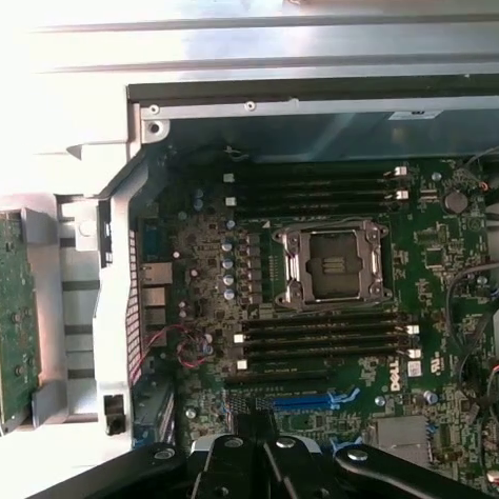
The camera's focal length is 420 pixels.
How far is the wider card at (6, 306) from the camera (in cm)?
31.9
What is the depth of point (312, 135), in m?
0.293
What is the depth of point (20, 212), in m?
0.338
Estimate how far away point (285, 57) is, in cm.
39.2
